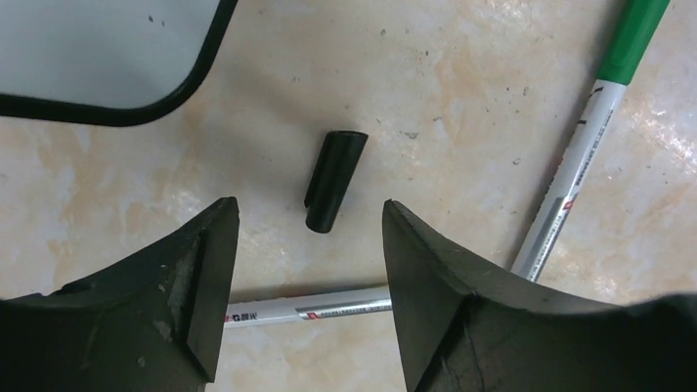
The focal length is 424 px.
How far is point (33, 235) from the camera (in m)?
0.17
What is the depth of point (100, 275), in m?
0.08
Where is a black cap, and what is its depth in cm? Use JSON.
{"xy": [336, 179], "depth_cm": 15.9}
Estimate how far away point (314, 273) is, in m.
0.18
